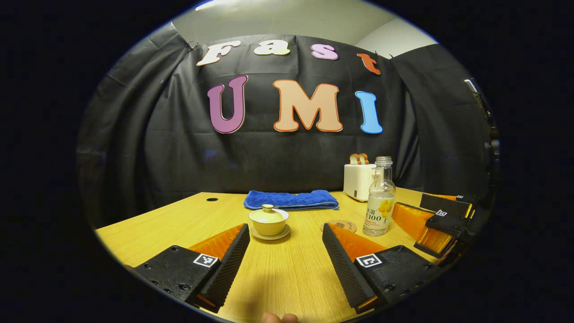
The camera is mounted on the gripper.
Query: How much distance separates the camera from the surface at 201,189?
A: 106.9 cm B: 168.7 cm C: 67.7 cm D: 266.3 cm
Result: C
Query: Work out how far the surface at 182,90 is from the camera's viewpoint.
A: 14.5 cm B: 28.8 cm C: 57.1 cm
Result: C
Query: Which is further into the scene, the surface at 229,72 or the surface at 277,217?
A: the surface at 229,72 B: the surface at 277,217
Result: A
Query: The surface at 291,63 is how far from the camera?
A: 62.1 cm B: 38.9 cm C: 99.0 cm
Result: A
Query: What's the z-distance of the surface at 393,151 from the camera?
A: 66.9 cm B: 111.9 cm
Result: A
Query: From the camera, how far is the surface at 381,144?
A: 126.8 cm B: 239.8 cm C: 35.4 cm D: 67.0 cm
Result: D
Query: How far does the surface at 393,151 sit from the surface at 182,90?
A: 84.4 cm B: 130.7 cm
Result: B
